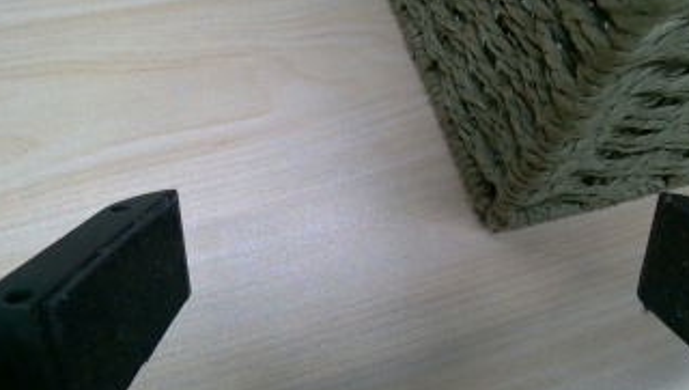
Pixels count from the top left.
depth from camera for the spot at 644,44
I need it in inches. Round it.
3in
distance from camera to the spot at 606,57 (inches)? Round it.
3in
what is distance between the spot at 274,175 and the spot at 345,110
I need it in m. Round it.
0.03m
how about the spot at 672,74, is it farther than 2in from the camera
yes
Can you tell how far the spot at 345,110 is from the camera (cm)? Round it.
15cm
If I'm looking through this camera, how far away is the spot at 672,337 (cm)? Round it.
12cm
